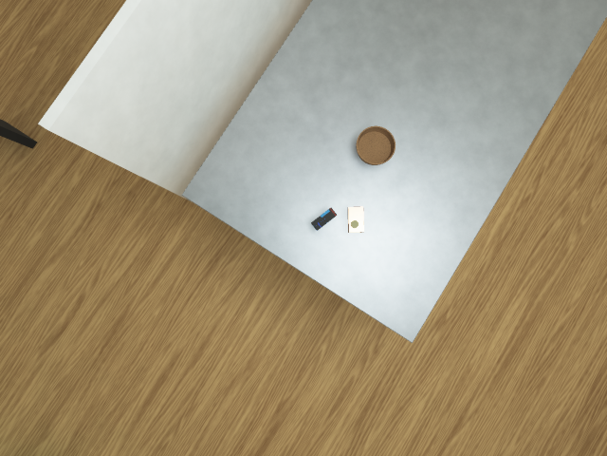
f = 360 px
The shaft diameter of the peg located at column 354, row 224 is 2cm.
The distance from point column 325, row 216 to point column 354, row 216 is 8cm.
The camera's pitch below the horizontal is 85°.
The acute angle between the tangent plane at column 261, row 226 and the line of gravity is 90°.
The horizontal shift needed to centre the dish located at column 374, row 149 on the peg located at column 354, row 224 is 23cm.
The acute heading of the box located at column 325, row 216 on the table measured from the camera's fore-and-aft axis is 52°.
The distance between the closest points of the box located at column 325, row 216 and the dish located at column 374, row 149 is 16cm.
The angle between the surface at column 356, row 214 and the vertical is 90°.
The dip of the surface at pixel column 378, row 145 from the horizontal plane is 0°.
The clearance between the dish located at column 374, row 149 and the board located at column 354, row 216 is 12cm.
